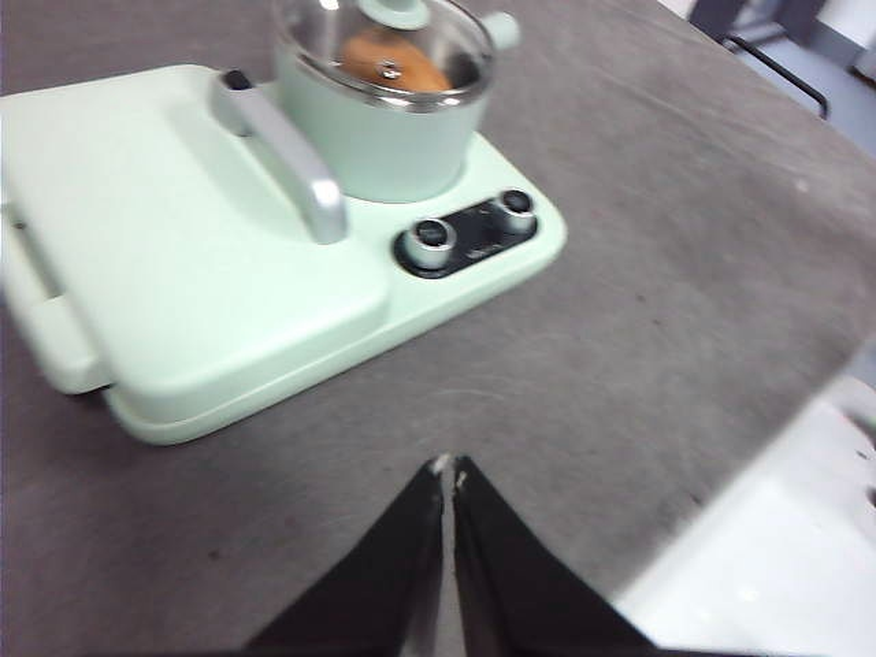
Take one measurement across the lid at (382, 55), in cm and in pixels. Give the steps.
Actual span ≈ 14.5 cm
Opposite edges: (292, 55), (493, 55)
Apparent span = 493 - 292 = 201 px
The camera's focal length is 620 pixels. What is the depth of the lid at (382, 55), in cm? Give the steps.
Depth = focal length × actual span / apparent span = 620 × 14.5 / 201 = 44.7 cm
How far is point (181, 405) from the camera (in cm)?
32.2
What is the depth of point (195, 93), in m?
0.44
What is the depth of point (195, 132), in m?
0.41
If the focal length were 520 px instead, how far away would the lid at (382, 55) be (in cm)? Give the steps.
Depth = focal length × actual span / apparent span = 520 × 14.5 / 201 = 37.5 cm
